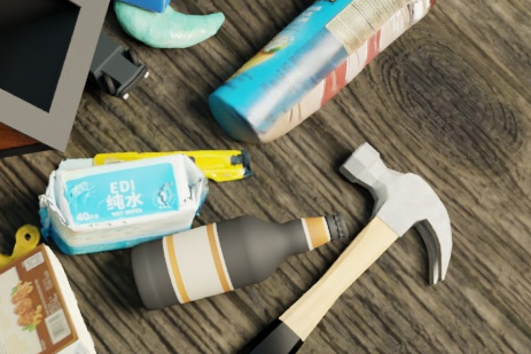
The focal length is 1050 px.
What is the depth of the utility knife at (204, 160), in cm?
95.3
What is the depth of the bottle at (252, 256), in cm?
89.1
